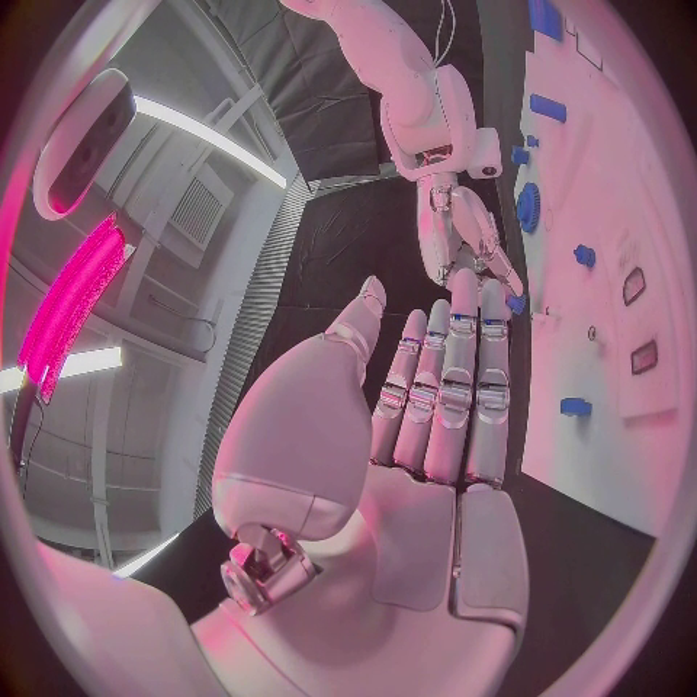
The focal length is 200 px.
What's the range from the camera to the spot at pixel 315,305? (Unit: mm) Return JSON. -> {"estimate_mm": 1026}
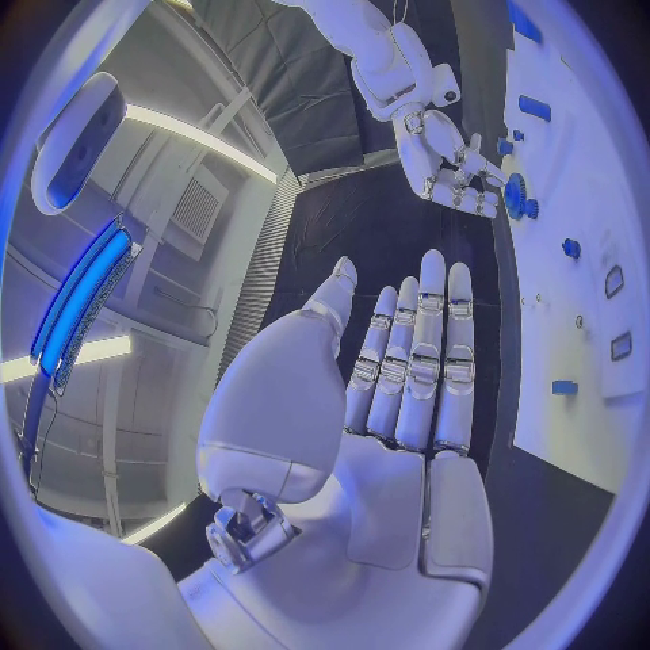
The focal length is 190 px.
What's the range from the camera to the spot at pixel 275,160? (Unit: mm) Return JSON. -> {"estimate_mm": 1734}
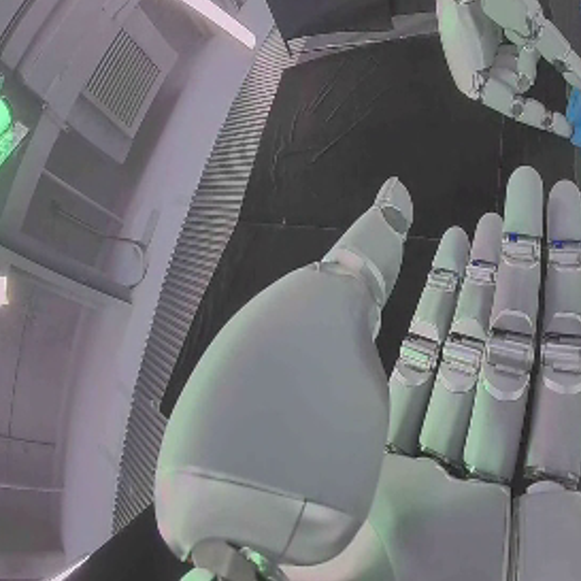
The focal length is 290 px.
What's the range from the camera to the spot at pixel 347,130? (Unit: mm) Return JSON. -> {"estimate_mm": 980}
